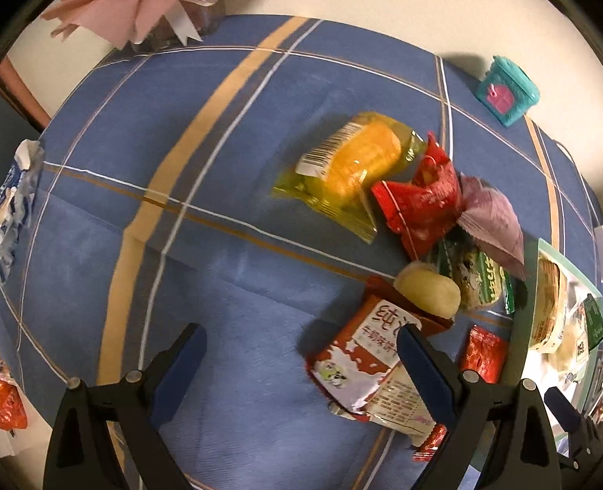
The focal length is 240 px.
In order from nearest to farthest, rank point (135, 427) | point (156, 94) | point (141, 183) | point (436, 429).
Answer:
point (135, 427)
point (436, 429)
point (141, 183)
point (156, 94)

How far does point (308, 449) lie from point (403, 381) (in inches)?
3.29

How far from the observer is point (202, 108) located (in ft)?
0.637

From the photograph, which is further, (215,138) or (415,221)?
(215,138)

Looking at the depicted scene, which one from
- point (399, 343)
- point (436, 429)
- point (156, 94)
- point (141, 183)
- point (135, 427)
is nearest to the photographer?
point (135, 427)

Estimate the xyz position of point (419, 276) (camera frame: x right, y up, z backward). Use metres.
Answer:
(0.074, -0.019, -0.138)

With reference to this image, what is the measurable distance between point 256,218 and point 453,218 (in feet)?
0.457

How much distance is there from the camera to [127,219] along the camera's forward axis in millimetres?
162

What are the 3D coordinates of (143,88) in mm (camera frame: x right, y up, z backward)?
(-201, 205, -208)

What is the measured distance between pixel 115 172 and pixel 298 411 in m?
0.260

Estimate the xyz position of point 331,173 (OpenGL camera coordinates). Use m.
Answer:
(0.017, 0.041, -0.133)

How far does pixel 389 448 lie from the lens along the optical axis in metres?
0.123

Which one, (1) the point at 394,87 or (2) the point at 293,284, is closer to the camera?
(2) the point at 293,284

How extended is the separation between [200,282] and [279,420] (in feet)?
0.358

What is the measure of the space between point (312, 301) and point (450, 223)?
0.367 feet

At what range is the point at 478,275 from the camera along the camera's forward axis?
0.143m

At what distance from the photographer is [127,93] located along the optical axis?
207mm

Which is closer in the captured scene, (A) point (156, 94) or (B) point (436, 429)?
(B) point (436, 429)

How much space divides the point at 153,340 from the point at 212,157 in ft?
0.490

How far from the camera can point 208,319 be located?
0.480 ft

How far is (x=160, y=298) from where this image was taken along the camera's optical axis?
0.485 feet

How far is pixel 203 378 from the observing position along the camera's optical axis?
0.444 ft

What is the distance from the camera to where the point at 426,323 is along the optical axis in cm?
11.8
